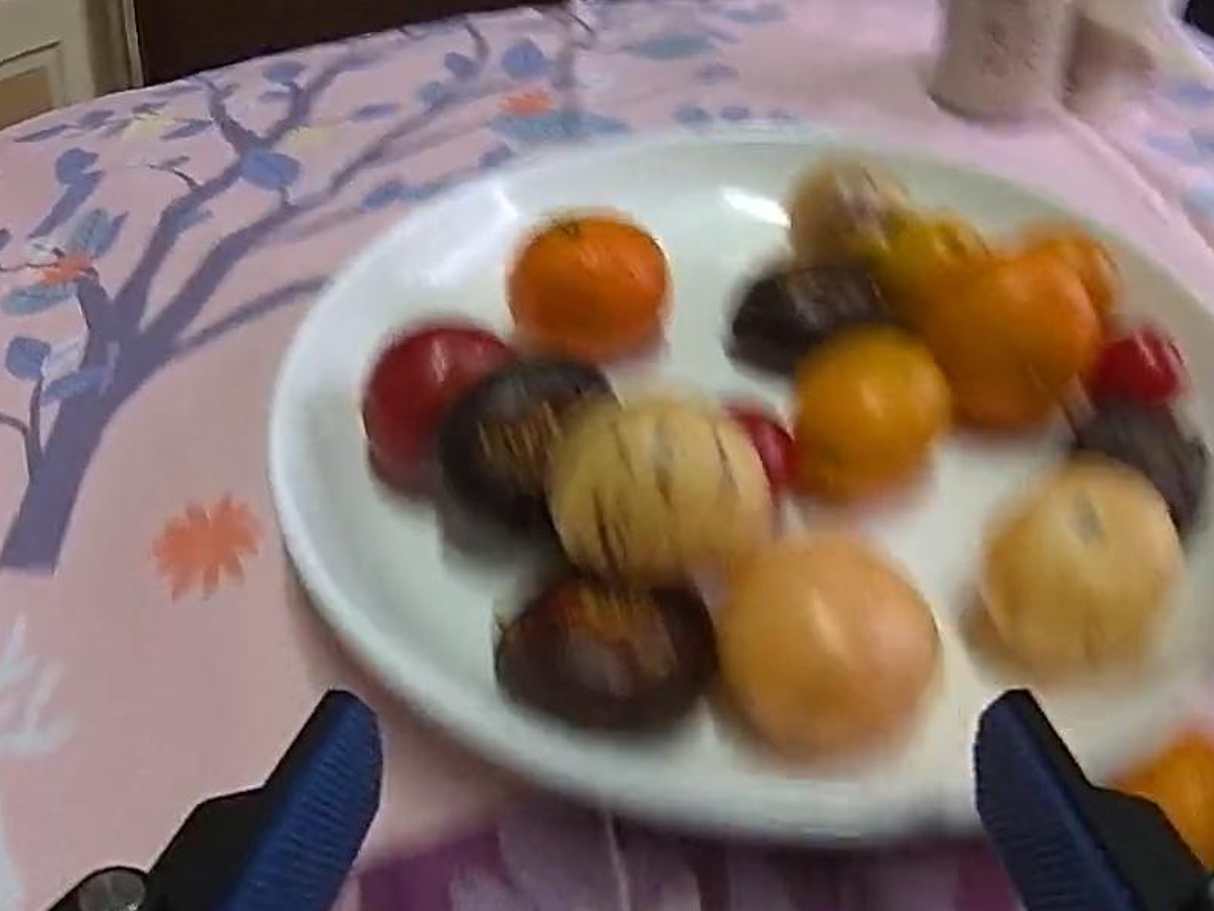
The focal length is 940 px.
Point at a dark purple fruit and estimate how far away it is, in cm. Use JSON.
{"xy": [498, 441], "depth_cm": 19.2}
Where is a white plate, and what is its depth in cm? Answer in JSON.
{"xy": [429, 593], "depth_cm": 20.2}
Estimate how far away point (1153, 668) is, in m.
0.170
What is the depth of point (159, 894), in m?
0.071
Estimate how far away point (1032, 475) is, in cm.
23.1
